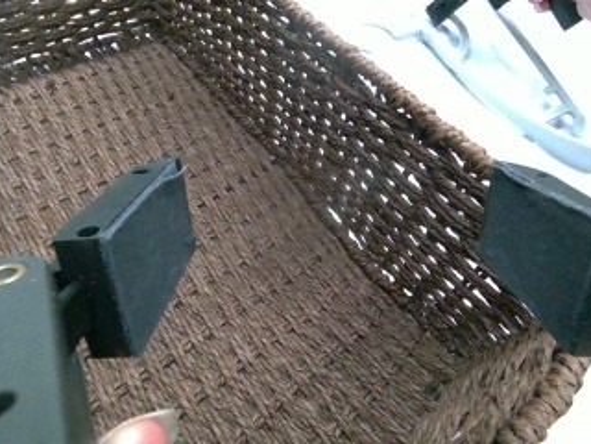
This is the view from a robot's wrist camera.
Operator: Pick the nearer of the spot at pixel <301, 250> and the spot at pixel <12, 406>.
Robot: the spot at pixel <12, 406>
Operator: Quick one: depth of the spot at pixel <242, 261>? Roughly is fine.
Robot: 25 cm
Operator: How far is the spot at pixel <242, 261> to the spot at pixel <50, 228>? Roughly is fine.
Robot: 12 cm
